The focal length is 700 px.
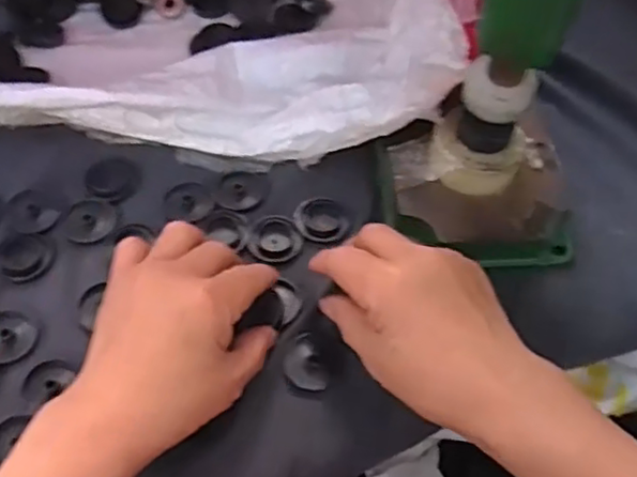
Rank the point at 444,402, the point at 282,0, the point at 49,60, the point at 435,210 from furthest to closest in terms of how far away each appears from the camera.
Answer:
the point at 282,0 → the point at 49,60 → the point at 435,210 → the point at 444,402

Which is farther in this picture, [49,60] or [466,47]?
[49,60]

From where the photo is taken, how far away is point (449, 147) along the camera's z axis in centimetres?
43.3

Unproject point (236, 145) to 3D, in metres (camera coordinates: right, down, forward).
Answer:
(-0.056, -0.063, 0.478)

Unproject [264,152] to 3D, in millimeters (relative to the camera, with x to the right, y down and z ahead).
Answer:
(-36, -58, 475)

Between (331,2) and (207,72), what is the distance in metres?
0.152

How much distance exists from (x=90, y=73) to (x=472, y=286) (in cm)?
33.4

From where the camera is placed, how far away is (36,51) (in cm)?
52.5

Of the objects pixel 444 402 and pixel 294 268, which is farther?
pixel 294 268

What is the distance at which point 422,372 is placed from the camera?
329 millimetres

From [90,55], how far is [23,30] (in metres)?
0.054

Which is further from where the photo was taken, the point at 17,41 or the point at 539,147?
the point at 17,41

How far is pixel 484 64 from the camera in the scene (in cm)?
40.3

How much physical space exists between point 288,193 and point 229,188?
40 mm

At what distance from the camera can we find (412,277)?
1.085ft

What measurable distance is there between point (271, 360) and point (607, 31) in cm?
39.1

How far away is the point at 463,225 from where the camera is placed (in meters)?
0.430

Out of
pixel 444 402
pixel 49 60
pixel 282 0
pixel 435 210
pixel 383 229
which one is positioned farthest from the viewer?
pixel 282 0

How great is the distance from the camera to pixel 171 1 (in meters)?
0.561

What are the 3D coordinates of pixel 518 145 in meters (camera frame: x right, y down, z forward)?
(0.124, -0.057, 0.436)

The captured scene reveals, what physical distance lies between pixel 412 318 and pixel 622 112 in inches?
11.93

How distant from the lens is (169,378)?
0.328m

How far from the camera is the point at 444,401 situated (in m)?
0.327
